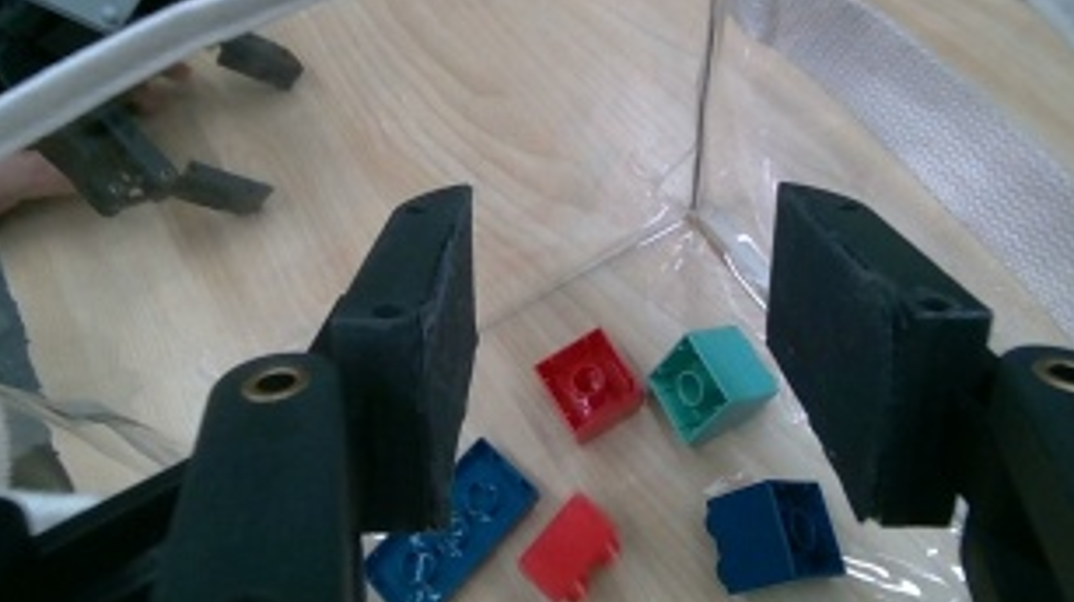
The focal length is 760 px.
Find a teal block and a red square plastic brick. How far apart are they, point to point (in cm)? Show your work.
Teal block: at (711, 383), depth ~ 28.7 cm
Red square plastic brick: at (592, 386), depth ~ 29.7 cm
Offset across the image ~ 4.5 cm
Depth offset = 29.7 - 28.7 = 1.0 cm
Straight-line distance = sqrt(offset across the image**2 + depth offset**2) = sqrt(4.5**2 + 1.0**2) = 4.6 cm
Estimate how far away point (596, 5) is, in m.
0.430
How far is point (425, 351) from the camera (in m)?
0.071
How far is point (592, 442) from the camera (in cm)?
30.0
